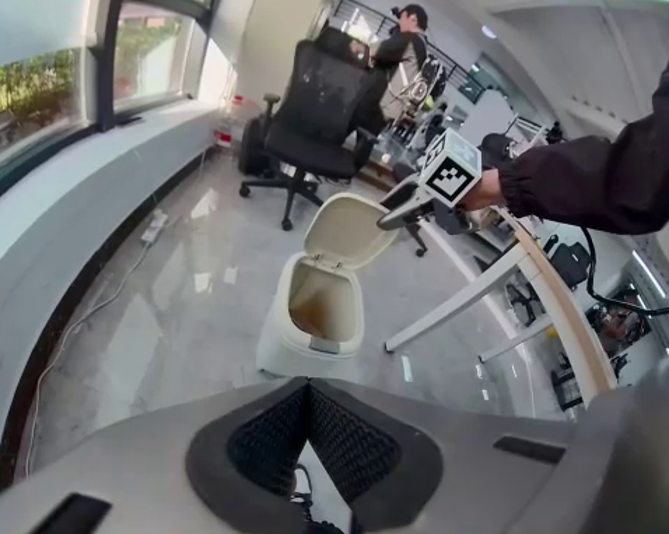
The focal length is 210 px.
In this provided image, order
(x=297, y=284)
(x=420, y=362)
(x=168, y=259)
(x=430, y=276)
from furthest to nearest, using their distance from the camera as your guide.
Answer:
(x=430, y=276), (x=420, y=362), (x=168, y=259), (x=297, y=284)

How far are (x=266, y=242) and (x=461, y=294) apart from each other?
912mm

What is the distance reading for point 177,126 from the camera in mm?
783

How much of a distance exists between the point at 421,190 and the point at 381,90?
62.04 inches

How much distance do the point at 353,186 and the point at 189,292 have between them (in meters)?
1.893

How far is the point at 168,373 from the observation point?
1.633ft

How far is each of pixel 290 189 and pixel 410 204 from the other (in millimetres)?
1086

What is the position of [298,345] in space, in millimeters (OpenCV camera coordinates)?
(-69, 159, 402)

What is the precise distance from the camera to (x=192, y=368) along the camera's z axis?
548 mm

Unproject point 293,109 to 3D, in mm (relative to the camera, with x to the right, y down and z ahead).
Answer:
(-224, -965, 1107)

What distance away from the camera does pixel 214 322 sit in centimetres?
68.2

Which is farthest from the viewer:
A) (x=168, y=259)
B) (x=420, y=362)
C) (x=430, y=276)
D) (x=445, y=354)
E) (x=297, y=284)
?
(x=430, y=276)

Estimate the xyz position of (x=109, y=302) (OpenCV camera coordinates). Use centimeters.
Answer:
(-79.7, 12.3, 50.3)

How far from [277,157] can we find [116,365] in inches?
42.46

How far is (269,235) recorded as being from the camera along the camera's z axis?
1105 millimetres

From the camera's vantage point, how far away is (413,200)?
34.1 centimetres

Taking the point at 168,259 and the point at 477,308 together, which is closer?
the point at 168,259

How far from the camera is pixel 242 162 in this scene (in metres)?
1.344

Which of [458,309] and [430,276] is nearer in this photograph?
[458,309]

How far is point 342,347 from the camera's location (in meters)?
0.433

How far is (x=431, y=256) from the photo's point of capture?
1938mm

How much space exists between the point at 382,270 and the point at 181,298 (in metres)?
1.159

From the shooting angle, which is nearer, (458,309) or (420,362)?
(458,309)
